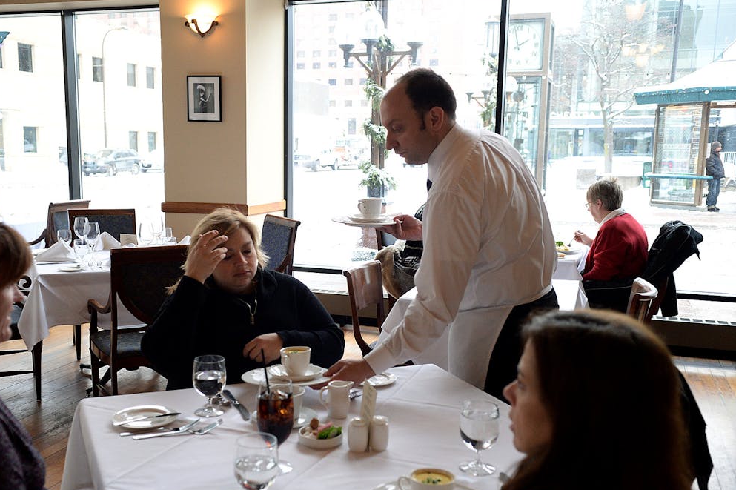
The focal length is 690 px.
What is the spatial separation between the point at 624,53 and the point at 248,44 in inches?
117

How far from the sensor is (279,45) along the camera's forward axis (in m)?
6.18

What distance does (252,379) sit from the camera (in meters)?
1.91

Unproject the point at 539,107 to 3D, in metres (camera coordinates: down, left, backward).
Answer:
(-1.12, -1.40, -5.76)

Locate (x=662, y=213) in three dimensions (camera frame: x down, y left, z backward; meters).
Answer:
(-0.25, -2.32, -5.61)

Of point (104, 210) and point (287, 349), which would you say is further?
point (104, 210)

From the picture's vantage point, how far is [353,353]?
17.1 feet

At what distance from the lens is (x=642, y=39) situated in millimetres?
5499

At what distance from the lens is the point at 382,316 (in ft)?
11.5

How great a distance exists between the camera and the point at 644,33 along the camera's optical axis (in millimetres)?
5489

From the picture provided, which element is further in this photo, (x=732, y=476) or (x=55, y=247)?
(x=55, y=247)

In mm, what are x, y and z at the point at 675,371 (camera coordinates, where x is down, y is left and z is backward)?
(170, -411, -941)

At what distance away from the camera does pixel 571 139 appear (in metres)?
5.73

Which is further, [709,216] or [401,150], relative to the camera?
[709,216]

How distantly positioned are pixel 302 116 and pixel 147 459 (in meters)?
5.18

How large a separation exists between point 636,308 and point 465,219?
101 centimetres

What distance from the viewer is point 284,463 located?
1.45 metres

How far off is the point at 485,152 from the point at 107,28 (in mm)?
5688

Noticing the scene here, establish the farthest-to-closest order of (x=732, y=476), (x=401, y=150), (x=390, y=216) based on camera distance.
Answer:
(x=390, y=216)
(x=732, y=476)
(x=401, y=150)

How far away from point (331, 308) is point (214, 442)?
176 inches

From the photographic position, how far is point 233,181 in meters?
5.77

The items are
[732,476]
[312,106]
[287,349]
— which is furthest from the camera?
[312,106]

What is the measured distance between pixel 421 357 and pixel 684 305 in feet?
11.6
